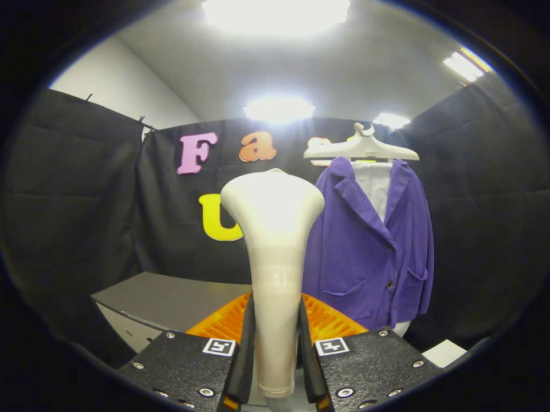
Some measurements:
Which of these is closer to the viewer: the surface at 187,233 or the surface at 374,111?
the surface at 187,233
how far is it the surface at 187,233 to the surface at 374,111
approx. 11.7ft
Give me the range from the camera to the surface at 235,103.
approx. 8.3ft
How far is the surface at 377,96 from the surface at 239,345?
approx. 11.1ft
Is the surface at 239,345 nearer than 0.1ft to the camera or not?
no
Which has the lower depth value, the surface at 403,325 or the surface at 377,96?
the surface at 403,325
